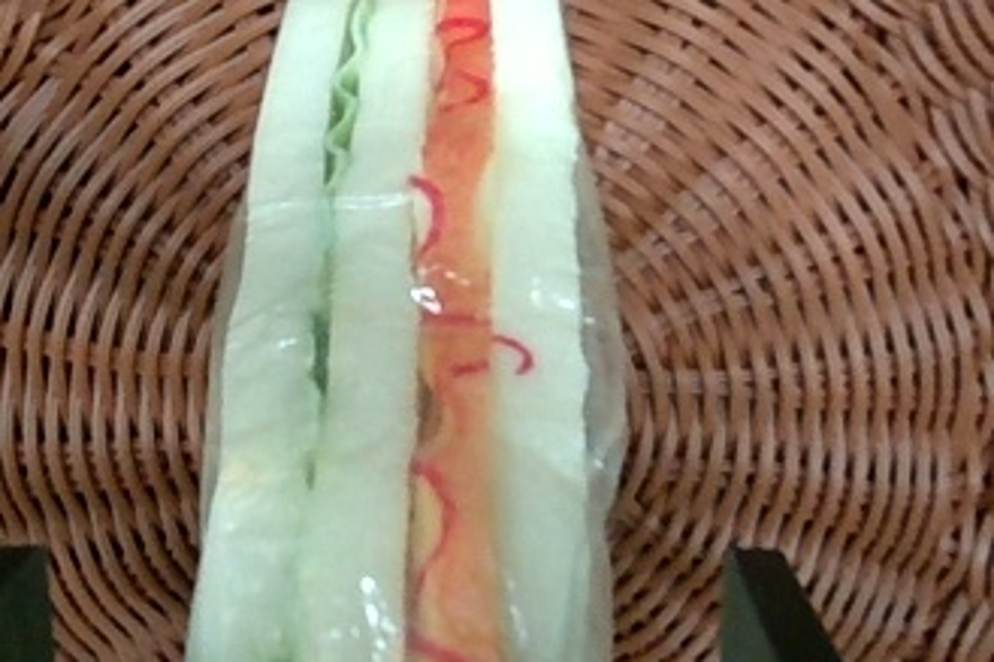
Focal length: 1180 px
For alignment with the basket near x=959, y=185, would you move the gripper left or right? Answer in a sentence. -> Aligning the TCP with the basket near x=959, y=185 requires a shift to the right.
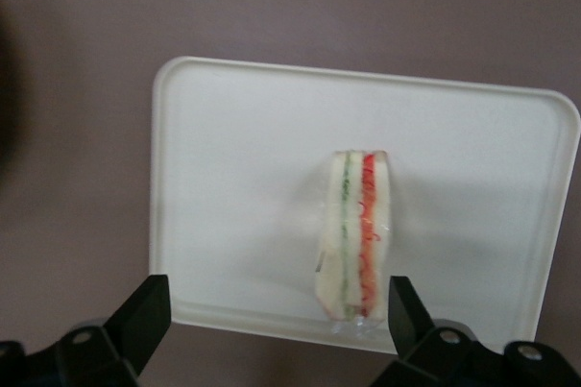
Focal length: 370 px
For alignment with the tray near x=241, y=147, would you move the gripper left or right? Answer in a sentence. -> Aligning the TCP with the tray near x=241, y=147 requires a shift to the left.
